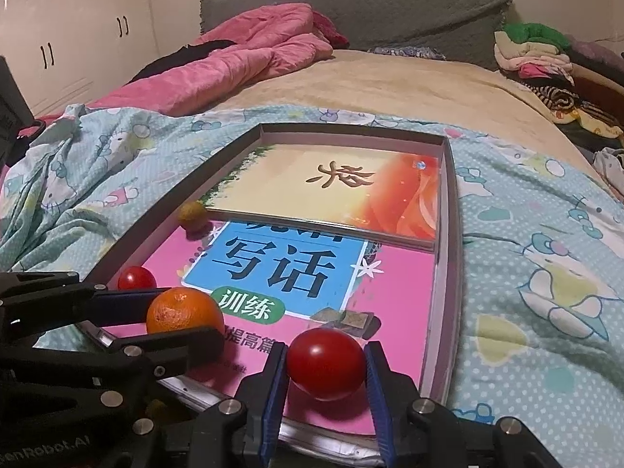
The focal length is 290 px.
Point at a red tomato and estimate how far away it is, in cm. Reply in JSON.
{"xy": [324, 359], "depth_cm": 10.4}
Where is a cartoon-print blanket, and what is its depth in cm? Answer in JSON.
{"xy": [577, 336], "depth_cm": 12.0}
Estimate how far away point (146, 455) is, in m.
0.052
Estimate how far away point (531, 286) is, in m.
0.151
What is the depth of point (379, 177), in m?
0.244
